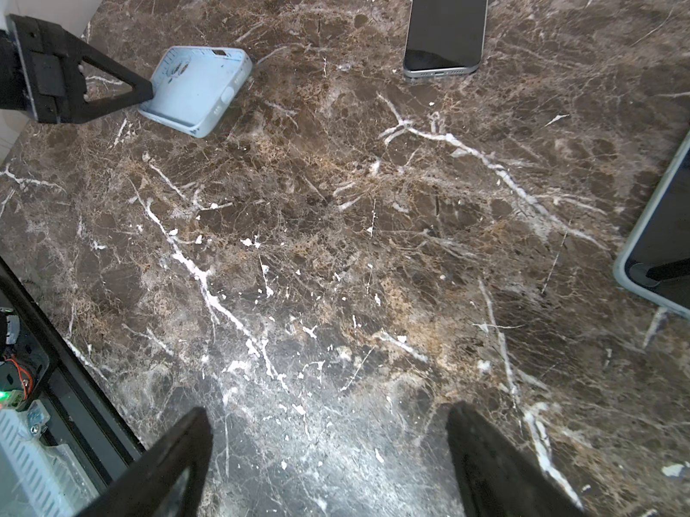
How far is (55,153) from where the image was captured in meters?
0.41

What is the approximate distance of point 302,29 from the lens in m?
0.34

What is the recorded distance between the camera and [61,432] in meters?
0.31

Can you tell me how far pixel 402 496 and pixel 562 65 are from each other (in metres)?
0.35

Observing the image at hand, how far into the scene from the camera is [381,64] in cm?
30.1

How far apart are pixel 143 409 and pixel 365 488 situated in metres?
0.23

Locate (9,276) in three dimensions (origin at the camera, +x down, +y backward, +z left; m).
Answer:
(0.024, -0.387, 0.480)

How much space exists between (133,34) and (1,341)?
0.44 m

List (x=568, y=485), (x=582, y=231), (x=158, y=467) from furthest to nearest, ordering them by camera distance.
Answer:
(x=582, y=231)
(x=568, y=485)
(x=158, y=467)

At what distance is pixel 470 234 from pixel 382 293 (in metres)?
0.09

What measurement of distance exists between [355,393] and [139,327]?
0.822ft

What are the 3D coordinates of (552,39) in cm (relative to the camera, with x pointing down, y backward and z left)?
(-17.9, -26.1, -18.0)

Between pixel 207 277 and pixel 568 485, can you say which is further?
pixel 207 277

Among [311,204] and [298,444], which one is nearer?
[298,444]

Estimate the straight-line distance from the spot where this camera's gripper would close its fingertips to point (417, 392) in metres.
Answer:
0.16

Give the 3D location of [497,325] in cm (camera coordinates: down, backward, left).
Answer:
(4.7, -22.6, -11.5)

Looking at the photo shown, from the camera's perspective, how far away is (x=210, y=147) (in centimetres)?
33.7

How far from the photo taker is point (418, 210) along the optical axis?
0.851ft

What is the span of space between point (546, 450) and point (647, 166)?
0.674 ft

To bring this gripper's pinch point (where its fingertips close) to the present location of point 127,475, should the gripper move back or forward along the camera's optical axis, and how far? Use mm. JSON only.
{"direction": "back", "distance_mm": 31}

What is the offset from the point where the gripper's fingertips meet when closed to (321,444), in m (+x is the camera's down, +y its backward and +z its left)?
(0.095, -0.145, 0.014)

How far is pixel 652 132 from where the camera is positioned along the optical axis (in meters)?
0.23

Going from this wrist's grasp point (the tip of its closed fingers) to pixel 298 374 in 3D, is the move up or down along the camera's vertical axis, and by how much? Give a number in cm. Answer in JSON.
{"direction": "down", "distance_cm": 4.7}

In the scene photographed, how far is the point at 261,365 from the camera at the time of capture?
26.6 cm

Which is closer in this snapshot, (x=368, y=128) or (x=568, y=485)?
(x=568, y=485)

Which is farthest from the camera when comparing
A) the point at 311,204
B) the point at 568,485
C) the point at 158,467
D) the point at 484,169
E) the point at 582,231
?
the point at 311,204

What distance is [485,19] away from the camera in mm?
273
